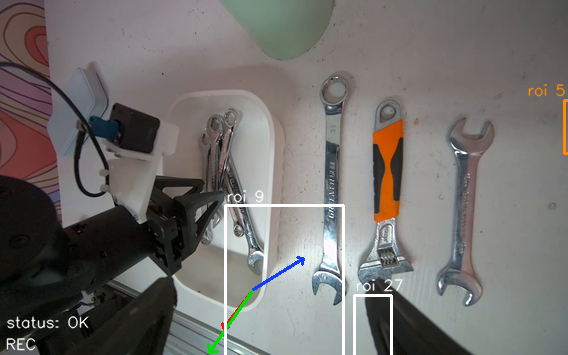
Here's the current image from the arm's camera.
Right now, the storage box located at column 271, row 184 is 12.7 centimeters from the gripper tips.
